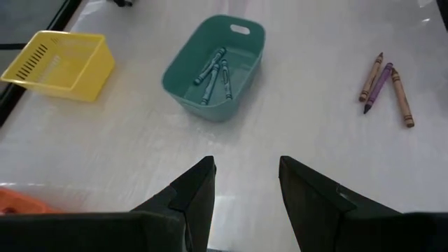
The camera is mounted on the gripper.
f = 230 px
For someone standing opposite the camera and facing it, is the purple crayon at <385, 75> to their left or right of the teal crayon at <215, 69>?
Left.
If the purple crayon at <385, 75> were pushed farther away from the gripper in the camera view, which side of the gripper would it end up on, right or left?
Right.
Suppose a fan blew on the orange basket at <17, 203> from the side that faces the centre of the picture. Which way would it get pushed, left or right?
Left.
